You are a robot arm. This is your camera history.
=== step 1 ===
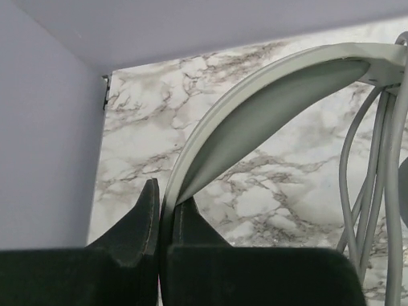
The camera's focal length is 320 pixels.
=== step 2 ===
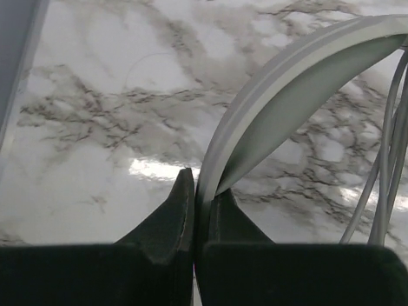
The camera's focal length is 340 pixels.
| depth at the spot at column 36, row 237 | 303 millimetres |
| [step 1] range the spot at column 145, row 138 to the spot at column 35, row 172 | 173 millimetres |
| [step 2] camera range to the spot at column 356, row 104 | 327 millimetres |
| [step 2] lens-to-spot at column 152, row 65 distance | 324 millimetres |
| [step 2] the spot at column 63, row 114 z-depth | 316 millimetres |
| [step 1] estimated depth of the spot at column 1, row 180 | 396 millimetres |
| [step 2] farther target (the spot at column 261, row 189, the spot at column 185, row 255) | the spot at column 261, row 189 |
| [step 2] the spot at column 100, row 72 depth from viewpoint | 321 millimetres |
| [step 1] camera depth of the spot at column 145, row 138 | 516 millimetres |
